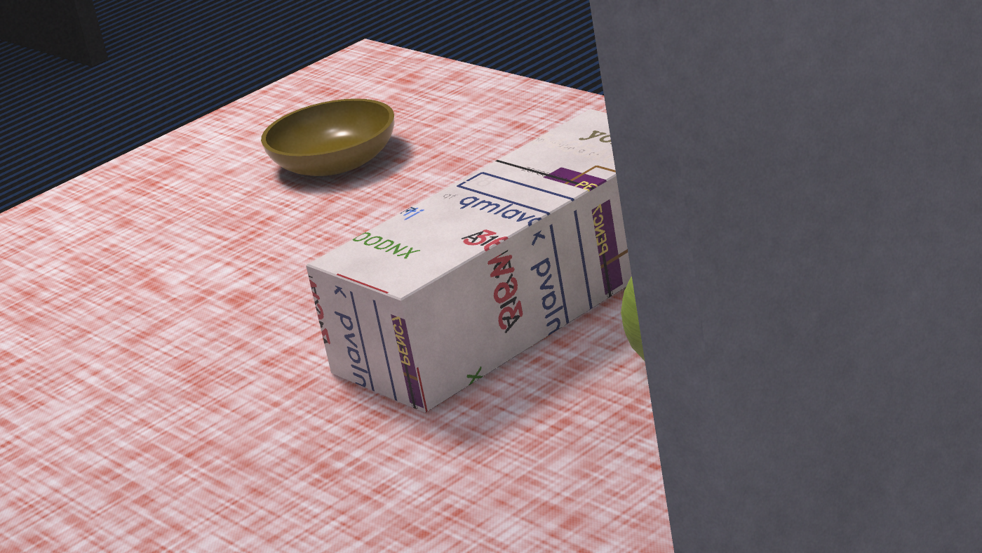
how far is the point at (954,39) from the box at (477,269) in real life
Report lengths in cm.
51.5
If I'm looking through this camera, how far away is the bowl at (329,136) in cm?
130.2
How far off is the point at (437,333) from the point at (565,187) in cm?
11.1
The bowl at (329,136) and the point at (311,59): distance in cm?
265.8
